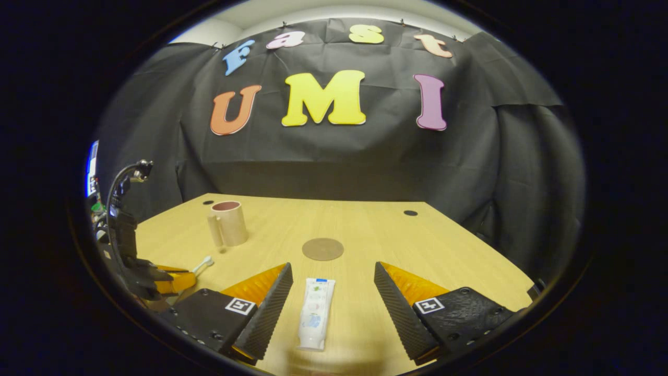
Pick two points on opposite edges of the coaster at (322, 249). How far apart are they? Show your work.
True size ≈ 8.9 cm
Opposite edges: (302, 249), (344, 249)
Apparent size = 344 - 302 = 42 px
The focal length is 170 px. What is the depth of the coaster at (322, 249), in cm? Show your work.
Distance = focal length × true size / apparent size = 170 × 8.9 / 42 = 36.0 cm
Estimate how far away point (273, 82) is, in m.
0.61
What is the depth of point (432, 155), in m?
0.58
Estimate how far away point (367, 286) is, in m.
0.22
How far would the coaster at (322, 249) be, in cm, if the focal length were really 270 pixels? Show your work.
Distance = focal length × true size / apparent size = 270 × 8.9 / 42 = 57.2 cm
